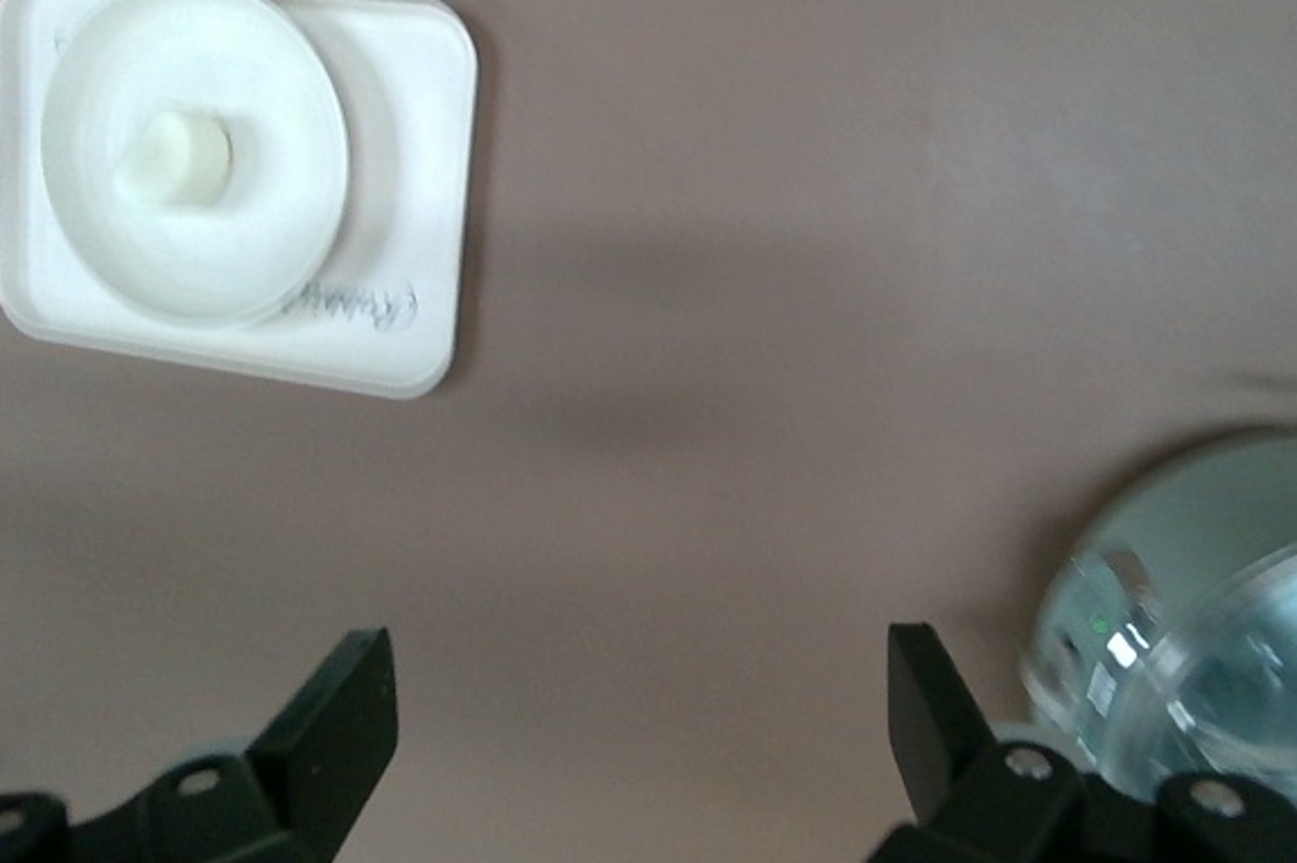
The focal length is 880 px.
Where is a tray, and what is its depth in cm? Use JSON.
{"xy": [398, 346], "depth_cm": 50.7}
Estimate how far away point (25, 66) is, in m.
0.530
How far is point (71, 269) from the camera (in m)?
0.544
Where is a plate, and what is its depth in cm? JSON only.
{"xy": [105, 208], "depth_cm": 52.8}
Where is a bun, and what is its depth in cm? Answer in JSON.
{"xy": [190, 154], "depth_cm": 47.5}
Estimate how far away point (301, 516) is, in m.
0.536
